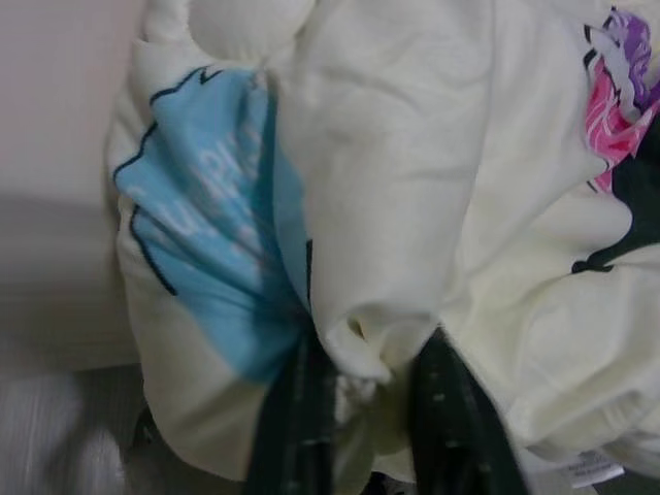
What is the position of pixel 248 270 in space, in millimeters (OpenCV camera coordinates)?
(-19, 5, 96)

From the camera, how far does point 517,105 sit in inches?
5.27

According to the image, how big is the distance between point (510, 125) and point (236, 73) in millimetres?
86

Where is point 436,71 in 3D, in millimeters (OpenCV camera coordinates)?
(20, -35, 83)

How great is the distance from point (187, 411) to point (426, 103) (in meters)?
0.090

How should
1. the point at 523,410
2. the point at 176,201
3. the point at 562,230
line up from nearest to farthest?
the point at 176,201 < the point at 523,410 < the point at 562,230

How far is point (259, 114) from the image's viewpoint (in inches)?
3.58

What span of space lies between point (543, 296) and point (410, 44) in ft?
0.303

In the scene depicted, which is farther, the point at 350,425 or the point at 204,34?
the point at 204,34

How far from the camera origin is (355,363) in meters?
0.075

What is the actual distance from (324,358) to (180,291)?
4.4cm

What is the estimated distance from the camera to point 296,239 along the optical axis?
0.081 metres

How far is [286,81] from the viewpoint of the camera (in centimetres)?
8.8

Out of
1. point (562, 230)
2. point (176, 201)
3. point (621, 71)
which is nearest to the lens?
point (176, 201)

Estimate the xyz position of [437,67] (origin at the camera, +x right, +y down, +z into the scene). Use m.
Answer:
(0.021, -0.036, 0.084)

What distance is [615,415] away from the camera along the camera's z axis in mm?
133

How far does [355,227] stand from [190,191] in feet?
0.146

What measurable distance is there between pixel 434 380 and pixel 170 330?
0.066 m

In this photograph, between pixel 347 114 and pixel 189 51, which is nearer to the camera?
pixel 347 114

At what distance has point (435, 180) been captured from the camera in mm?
79

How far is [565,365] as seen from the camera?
13.1 centimetres

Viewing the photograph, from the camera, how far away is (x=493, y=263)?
0.133m
